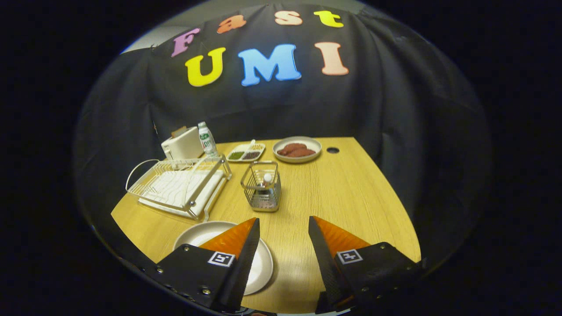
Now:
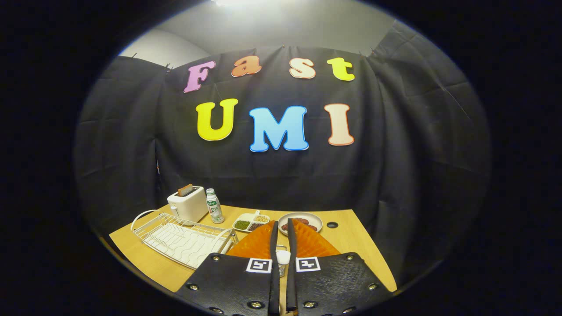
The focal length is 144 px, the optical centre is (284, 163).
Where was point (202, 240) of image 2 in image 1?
[191, 178]
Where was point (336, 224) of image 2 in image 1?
[337, 150]
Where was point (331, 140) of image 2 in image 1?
[324, 70]
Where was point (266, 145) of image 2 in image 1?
[258, 78]
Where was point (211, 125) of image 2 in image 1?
[201, 73]
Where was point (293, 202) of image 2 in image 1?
[290, 130]
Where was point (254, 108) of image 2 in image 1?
[242, 50]
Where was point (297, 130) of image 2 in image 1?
[288, 62]
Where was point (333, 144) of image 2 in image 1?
[327, 73]
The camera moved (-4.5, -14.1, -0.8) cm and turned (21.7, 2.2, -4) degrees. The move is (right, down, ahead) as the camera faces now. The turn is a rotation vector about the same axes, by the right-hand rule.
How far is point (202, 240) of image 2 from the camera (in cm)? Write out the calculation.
Match in image 1: (191, 178)
Lens distortion: too large to triangulate
Depth by eye ≈ 40.6 cm
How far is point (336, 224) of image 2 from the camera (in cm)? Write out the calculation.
Match in image 1: (337, 150)
Lens distortion: too large to triangulate
Depth by eye ≈ 55.3 cm
